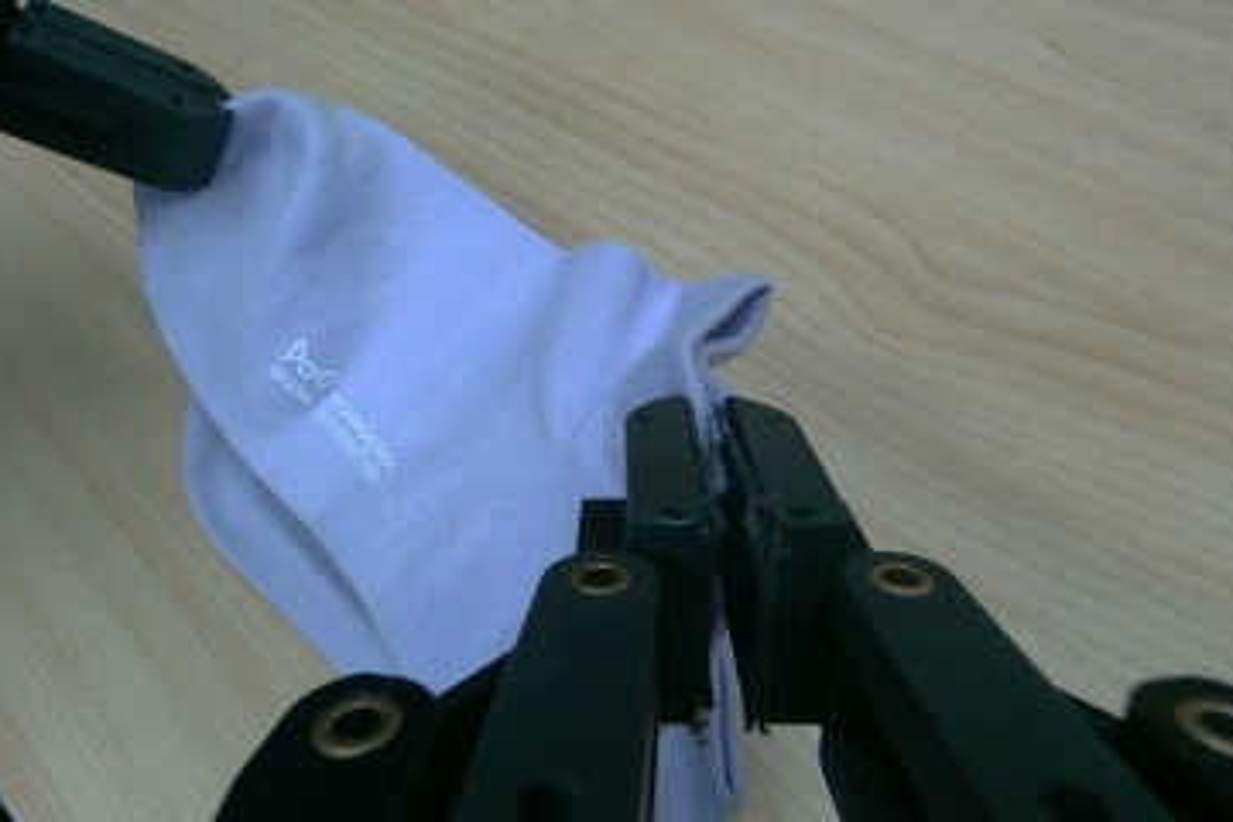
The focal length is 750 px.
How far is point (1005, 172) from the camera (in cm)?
22.4
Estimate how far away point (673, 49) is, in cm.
27.3
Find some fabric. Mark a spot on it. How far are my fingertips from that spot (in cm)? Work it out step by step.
Where the fingertips would meet: pixel (698, 453), depth ≈ 11.2 cm
Fabric: pixel (419, 354), depth ≈ 16.4 cm
Forward = object depth − fingertip depth = 16.4 − 11.2 = 5.2 cm
Right of the fingertips ≈ -5.7 cm
Down from the fingertips ≈ -1.9 cm
Total distance = √(forward² + right² + down²) = √(5.2² + (-5.7)² + (-1.9)²) = 7.9 cm
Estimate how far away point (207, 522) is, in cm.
19.1
